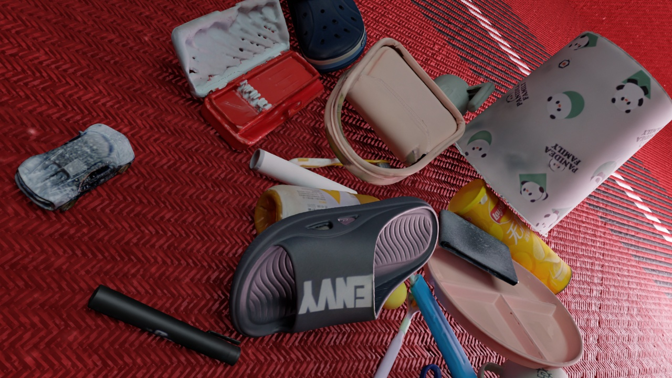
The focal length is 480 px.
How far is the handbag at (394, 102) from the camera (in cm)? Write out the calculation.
Opposite edges: (344, 72), (425, 166)
True size across the view: about 17.8 cm
Apparent size = sqrt((425 - 344)^2 + (166 - 72)^2) = 124 px
Distance = focal length * true size / apparent size = 480 * 17.8 / 124 = 68.9 cm
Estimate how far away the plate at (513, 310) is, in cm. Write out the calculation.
Opposite edges: (433, 253), (577, 361)
True size across the view: about 23.7 cm
Apparent size = sqrt((577 - 433)^2 + (361 - 253)^2) = 180 px
Distance = focal length * true size / apparent size = 480 * 23.7 / 180 = 63.2 cm
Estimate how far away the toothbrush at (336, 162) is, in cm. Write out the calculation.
Opposite edges: (290, 162), (389, 162)
True size across the view: about 13.2 cm
Apparent size = 389 - 290 = 99 px
Distance = focal length * true size / apparent size = 480 * 13.2 / 99 = 64.0 cm
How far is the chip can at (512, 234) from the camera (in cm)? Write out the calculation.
Opposite edges: (459, 190), (571, 278)
True size across the view: about 22.5 cm
Apparent size = sqrt((571 - 459)^2 + (278 - 190)^2) = 142 px
Distance = focal length * true size / apparent size = 480 * 22.5 / 142 = 76.1 cm
